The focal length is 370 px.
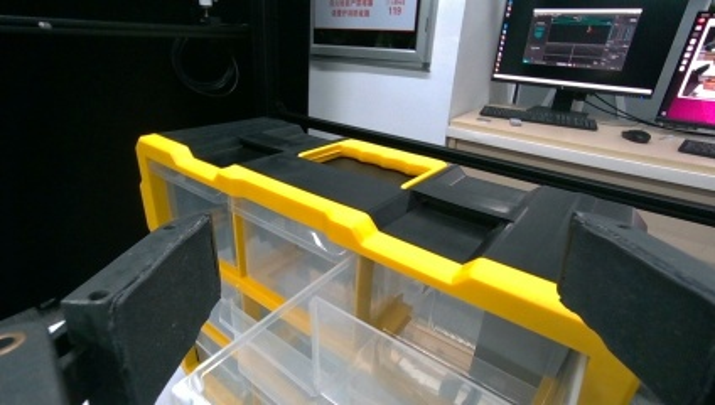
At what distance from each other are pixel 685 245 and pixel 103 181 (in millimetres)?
1912

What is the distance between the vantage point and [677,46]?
1271 millimetres

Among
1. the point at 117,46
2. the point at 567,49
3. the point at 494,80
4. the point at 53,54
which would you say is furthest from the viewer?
the point at 494,80

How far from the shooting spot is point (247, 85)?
1.60m

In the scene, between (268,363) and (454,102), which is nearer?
(268,363)

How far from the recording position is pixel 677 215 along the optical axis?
2.761ft

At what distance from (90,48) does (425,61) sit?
108.5cm

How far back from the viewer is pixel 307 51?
62.77 inches

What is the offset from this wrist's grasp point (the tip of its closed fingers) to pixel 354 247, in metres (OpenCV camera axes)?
(-0.010, 0.018, 0.090)

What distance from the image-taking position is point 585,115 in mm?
1511

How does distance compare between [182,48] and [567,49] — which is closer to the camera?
[182,48]

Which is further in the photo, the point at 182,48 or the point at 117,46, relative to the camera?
the point at 182,48

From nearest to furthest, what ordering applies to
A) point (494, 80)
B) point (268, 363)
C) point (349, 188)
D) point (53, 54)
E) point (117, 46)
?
point (268, 363) → point (349, 188) → point (53, 54) → point (117, 46) → point (494, 80)

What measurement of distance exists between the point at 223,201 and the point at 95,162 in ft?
3.99

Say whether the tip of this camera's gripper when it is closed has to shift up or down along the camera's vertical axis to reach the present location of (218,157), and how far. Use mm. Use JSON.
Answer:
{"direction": "up", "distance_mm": 44}

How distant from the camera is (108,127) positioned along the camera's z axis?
47.58 inches

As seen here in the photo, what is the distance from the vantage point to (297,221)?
0.765ft

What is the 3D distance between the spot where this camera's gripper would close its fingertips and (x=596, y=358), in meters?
0.10

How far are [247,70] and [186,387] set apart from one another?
162.4 centimetres

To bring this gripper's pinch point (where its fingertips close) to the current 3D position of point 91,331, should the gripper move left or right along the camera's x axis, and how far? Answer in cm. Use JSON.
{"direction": "left", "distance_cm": 5.0}

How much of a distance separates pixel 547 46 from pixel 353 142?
1.49 metres

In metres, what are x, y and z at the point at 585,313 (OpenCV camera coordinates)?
(0.053, 0.026, 0.084)

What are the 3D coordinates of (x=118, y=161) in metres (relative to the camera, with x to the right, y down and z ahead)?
(-0.829, -0.143, 1.269)

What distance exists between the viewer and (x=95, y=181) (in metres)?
1.23

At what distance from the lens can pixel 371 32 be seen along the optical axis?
143.6 centimetres

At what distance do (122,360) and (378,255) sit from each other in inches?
5.71

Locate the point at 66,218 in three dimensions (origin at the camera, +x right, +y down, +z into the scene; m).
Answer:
(-0.958, 0.054, 1.200)
